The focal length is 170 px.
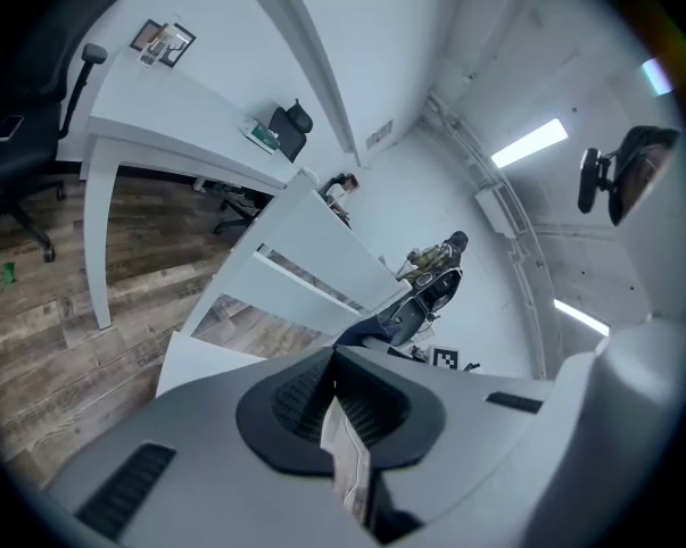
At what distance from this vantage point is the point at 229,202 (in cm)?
122.0

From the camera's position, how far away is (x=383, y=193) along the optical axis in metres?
3.000

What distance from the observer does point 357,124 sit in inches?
64.83

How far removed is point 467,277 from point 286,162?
359.8cm

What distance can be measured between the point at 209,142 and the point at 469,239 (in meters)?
3.768

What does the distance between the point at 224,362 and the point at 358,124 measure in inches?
97.07

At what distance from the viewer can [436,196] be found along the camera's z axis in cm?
281.4

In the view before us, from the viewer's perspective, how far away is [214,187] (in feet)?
4.028

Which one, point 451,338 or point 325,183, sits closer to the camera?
point 325,183

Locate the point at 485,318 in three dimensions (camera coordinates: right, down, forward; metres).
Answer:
(3.060, 0.984, 3.074)

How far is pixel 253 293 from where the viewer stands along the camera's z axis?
269 mm

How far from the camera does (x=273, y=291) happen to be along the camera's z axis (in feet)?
0.922

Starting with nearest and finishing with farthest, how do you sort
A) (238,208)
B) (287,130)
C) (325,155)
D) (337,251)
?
(337,251) < (287,130) < (238,208) < (325,155)

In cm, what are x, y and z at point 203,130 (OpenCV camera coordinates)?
(-29.8, -31.0, 23.0)

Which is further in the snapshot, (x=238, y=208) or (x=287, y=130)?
(x=238, y=208)

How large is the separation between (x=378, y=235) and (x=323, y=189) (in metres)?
1.320

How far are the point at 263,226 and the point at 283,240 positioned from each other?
0.112 feet

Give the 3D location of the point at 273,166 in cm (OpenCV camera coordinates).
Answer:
(-23.8, -37.4, 50.6)

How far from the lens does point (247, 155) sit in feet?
1.201

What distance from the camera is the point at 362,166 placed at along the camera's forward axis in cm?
287.0

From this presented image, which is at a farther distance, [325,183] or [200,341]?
[325,183]

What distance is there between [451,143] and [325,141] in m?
2.423

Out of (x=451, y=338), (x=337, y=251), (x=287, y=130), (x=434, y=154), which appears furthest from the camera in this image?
(x=451, y=338)
